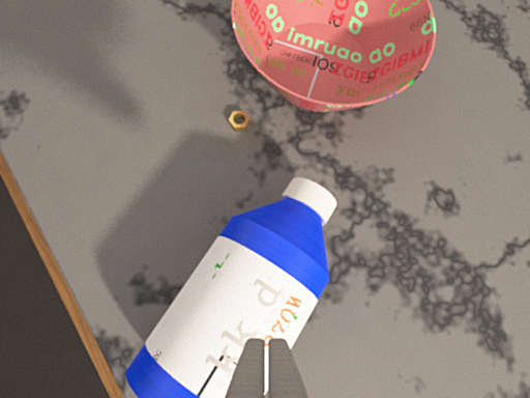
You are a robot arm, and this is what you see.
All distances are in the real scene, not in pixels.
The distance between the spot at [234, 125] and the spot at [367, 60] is 11.5 centimeters.
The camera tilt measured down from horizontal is 73°.
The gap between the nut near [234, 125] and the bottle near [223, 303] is 6.0 centimeters.
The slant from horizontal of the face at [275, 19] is 61°.
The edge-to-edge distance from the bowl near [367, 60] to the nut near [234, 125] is 2.6 centimeters.
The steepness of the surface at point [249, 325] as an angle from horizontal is 12°.
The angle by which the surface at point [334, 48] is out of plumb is 90°.
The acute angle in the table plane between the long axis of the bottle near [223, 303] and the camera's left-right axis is 58°.
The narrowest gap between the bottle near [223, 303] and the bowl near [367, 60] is 4.3 centimeters.
